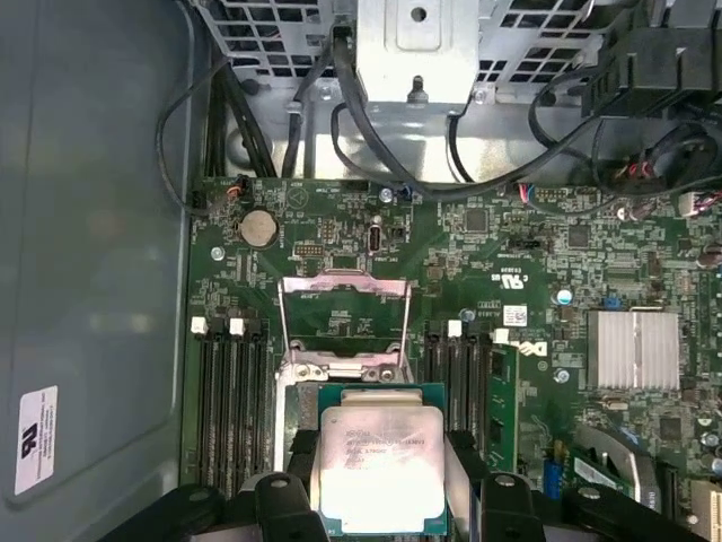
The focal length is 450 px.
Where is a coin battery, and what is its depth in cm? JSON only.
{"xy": [258, 227], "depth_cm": 24.8}
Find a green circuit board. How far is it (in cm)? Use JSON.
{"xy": [543, 271], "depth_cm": 25.1}
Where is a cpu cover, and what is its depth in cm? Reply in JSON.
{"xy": [343, 303], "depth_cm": 25.1}
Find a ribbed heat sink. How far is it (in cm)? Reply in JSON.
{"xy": [639, 350], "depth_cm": 23.6}
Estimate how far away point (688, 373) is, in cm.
24.7
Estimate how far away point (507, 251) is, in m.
0.252
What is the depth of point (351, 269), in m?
0.252
